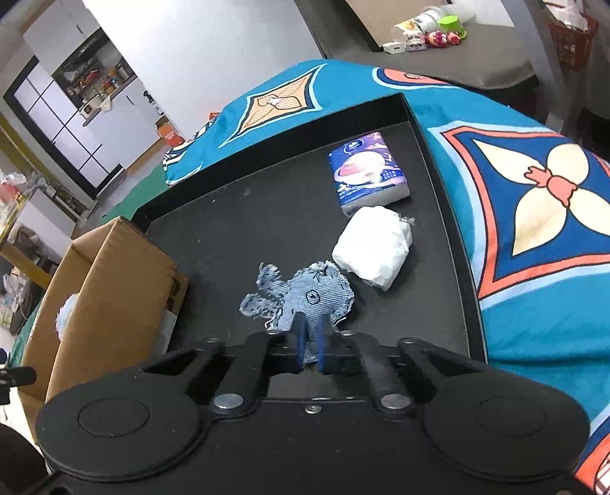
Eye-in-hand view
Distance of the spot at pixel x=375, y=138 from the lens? roughly 208 millimeters
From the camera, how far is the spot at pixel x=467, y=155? roughly 183 millimeters
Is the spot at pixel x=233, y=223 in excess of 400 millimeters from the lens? nope
